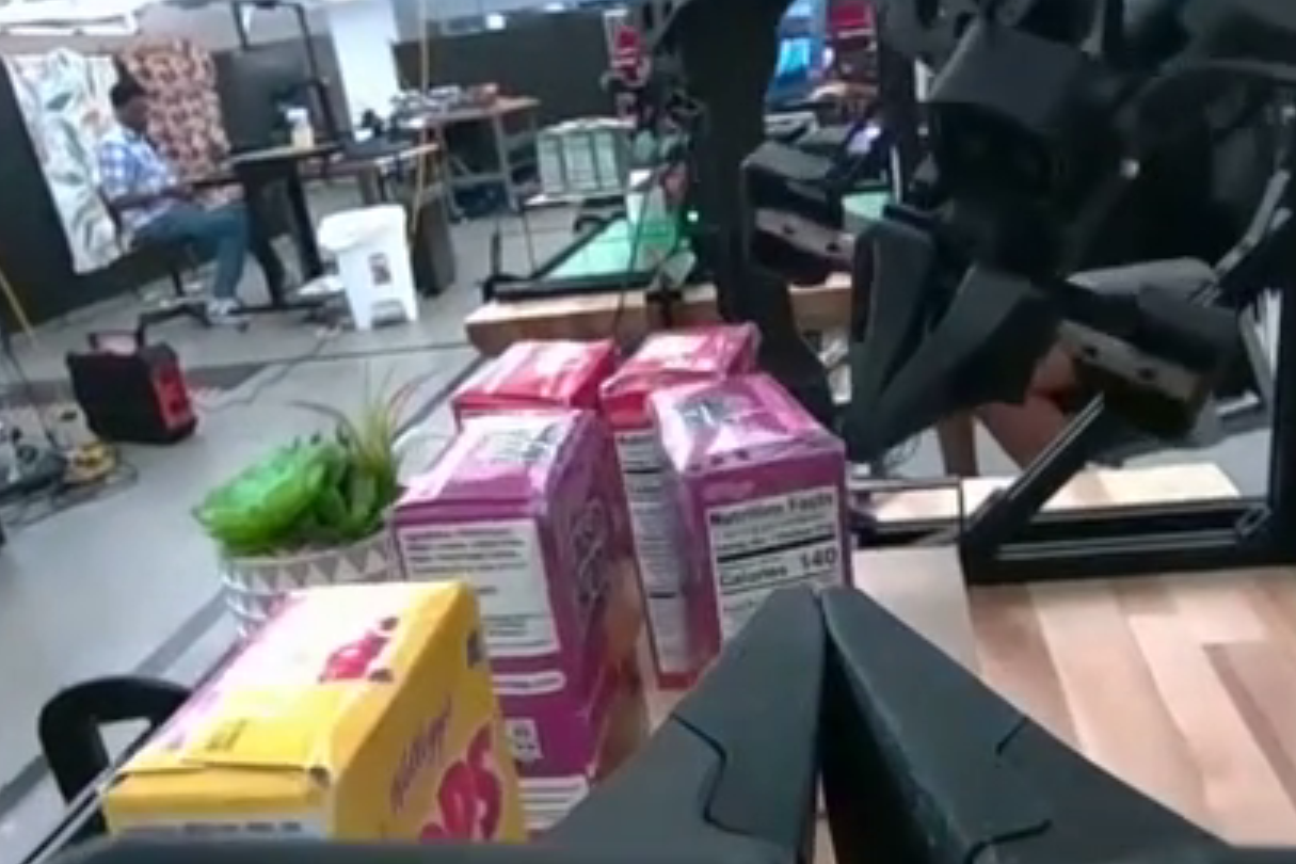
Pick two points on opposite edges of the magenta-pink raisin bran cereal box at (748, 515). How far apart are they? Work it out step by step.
Real size ~ 4.6 cm
Endpoints: (684, 526), (845, 499)
Size in the image = sqrt((845 - 684)**2 + (526 - 499)**2) = 163 px
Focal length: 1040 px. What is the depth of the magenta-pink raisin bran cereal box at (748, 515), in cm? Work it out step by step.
Distance from the camera = focal length * real size / size in the image = 1040 * 4.6 / 163 = 29.3 cm
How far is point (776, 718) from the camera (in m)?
0.07
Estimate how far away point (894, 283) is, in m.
0.36
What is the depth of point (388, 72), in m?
5.20
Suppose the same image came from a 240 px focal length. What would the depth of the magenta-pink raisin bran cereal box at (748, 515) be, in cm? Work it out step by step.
Distance from the camera = focal length * real size / size in the image = 240 * 4.6 / 163 = 6.8 cm
